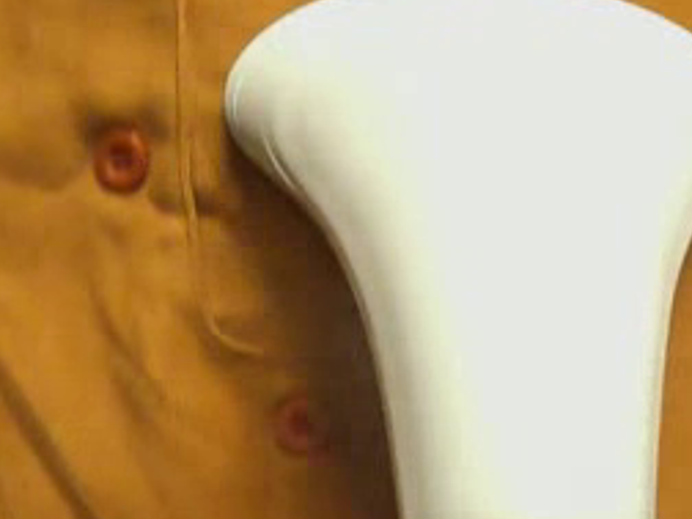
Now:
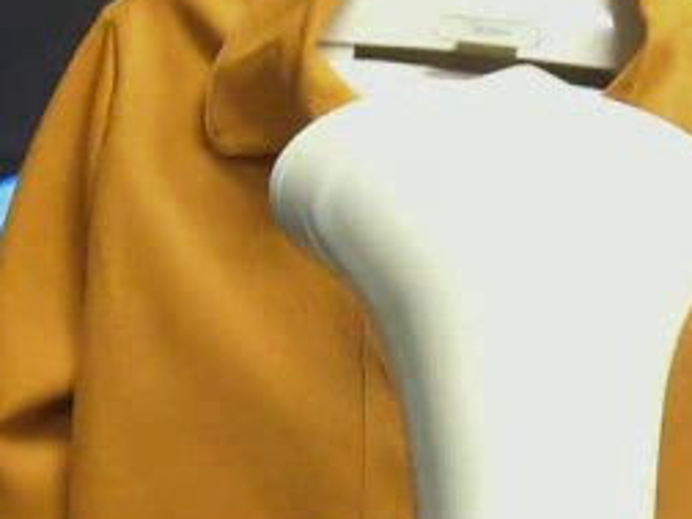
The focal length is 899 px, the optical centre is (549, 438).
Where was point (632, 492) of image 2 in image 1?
moved
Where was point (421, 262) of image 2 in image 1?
moved
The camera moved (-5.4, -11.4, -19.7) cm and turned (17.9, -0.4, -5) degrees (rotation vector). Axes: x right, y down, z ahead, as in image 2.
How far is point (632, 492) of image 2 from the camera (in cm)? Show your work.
In image 1: it moved, so can't triangulate
Depth by eye ≈ 13.0 cm
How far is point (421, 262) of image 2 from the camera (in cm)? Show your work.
In image 1: it moved, so can't triangulate
Depth by eye ≈ 13.0 cm
